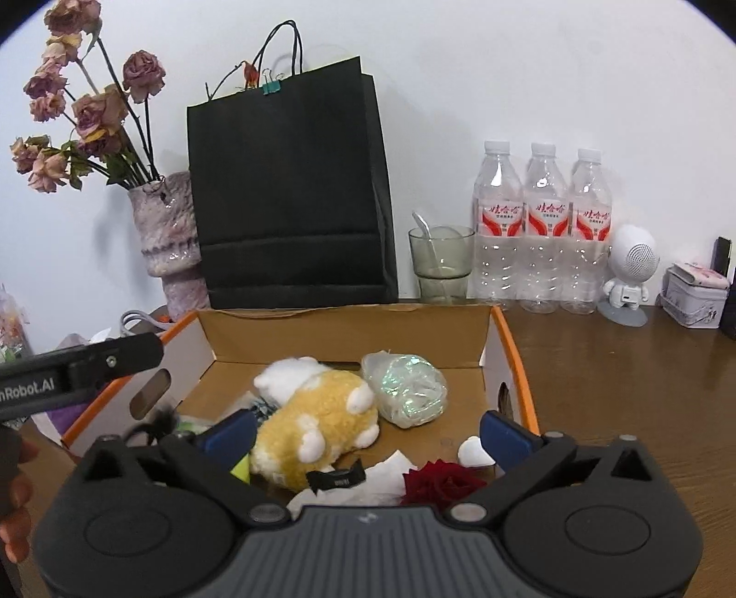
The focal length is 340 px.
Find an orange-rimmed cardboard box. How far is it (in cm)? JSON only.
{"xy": [515, 363], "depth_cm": 21.8}
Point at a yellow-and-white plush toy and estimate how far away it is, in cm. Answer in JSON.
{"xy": [312, 428], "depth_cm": 21.0}
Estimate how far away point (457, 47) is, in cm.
32.1
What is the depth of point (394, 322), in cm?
32.2
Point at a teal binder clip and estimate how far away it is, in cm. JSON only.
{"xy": [272, 89], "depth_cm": 31.8}
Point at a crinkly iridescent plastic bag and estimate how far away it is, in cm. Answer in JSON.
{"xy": [407, 388], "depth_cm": 25.4}
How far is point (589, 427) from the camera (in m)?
0.244
